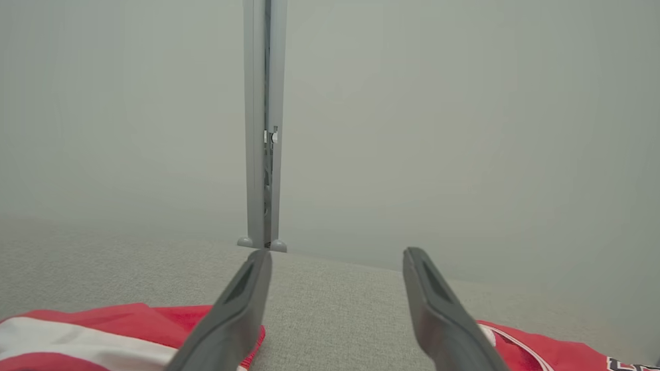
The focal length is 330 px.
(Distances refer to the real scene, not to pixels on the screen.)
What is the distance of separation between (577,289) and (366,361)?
64.3 cm

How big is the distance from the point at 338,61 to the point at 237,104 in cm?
21.2

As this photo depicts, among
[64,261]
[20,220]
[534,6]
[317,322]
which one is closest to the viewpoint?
[317,322]

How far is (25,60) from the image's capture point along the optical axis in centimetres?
71.0

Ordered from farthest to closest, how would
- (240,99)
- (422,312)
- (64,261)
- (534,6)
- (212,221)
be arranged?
1. (212,221)
2. (240,99)
3. (534,6)
4. (64,261)
5. (422,312)

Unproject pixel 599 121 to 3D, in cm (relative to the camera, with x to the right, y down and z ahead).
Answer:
(47.0, -11.3, 57.7)

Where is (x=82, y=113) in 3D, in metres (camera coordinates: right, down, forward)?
(-0.531, -0.153, 0.723)

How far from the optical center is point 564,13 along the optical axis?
54.9 cm

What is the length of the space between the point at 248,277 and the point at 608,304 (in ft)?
2.854

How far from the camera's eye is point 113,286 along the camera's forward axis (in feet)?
1.049

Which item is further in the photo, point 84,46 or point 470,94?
point 84,46

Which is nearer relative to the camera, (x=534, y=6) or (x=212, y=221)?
(x=534, y=6)

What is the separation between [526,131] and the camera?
60.3 centimetres

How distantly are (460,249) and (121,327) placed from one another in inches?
25.46

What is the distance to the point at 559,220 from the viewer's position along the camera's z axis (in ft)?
2.072

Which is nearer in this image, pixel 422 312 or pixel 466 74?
pixel 422 312

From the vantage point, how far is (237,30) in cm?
63.2

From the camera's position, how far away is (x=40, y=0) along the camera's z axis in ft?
2.199

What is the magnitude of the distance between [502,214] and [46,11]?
98.7cm

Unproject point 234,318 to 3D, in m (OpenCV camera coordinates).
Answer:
(-0.023, 0.031, 0.073)

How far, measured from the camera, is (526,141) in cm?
60.8

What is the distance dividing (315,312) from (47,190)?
83.8cm

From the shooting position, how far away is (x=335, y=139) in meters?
0.666
